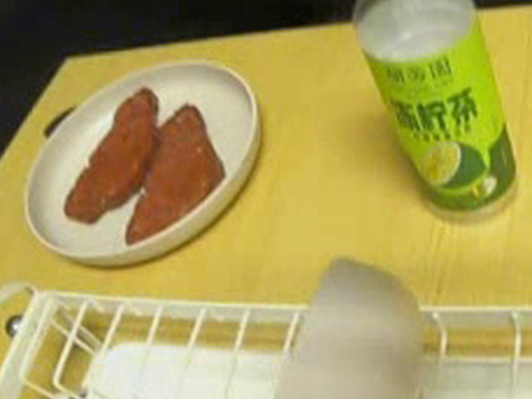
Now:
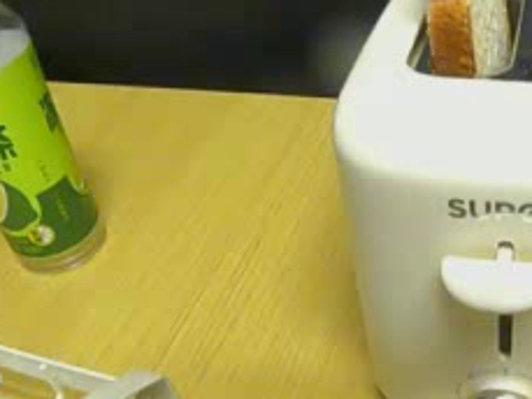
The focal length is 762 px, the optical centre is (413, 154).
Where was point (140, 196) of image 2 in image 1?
[524, 126]
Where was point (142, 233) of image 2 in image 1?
out of view
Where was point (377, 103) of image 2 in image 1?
out of view
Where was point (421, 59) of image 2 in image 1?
out of view
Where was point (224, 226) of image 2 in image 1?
out of view
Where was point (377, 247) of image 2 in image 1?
out of view
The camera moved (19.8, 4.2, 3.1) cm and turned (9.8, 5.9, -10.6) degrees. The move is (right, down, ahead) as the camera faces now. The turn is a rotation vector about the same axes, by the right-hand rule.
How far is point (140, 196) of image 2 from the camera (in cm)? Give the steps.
Same point in image 1: (524, 126)
Lens distortion: too large to triangulate
Depth by eye ≈ 47.5 cm
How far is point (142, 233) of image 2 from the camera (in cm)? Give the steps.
Same point in image 1: out of view, so can't triangulate
Depth by eye ≈ 44.2 cm
